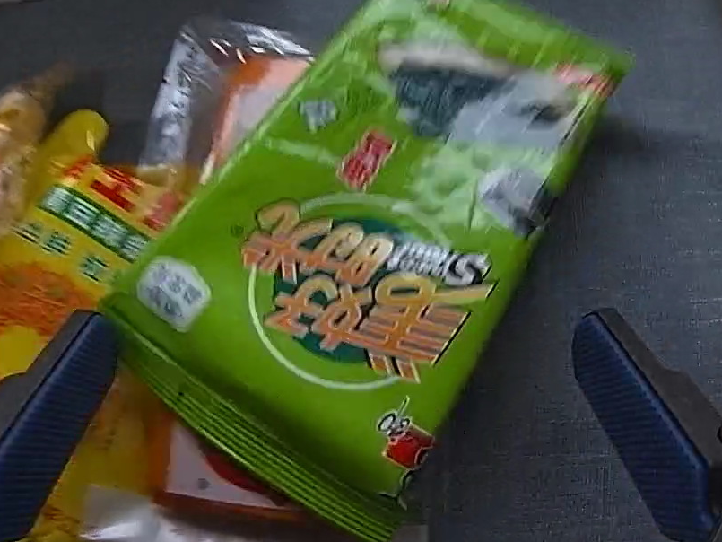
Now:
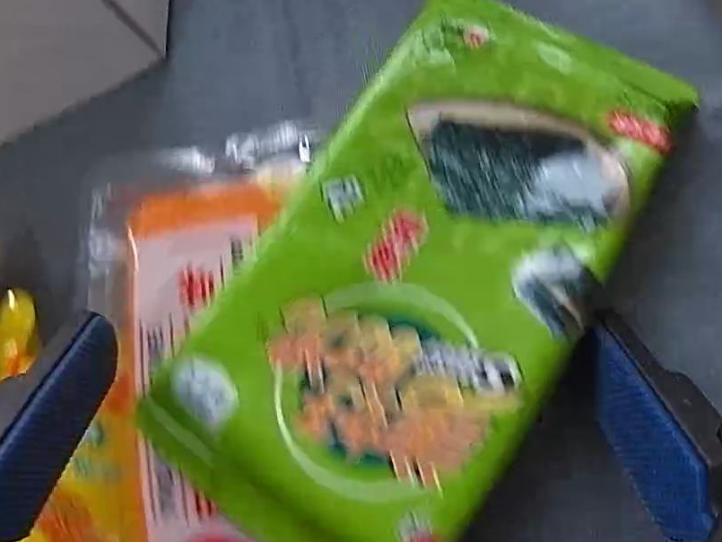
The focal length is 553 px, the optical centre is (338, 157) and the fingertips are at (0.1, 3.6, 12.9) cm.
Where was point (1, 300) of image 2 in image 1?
[64, 116]
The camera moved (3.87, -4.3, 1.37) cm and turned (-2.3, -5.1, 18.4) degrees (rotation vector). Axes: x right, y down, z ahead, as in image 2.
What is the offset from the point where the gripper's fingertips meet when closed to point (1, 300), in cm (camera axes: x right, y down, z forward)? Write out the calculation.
Match in image 1: (64, 116)
Lens distortion: too large to triangulate
Depth by eye ≈ 16.4 cm
Right of the camera ≈ -11.9 cm
Down from the camera ≈ 5.0 cm
Offset = (right, down, depth) - fingertips = (-11.9, 5.0, 16.4) - (0.1, 3.6, 12.9) = (-12.0, 1.4, 3.5) cm
Would closing now pinch that exact spot? no
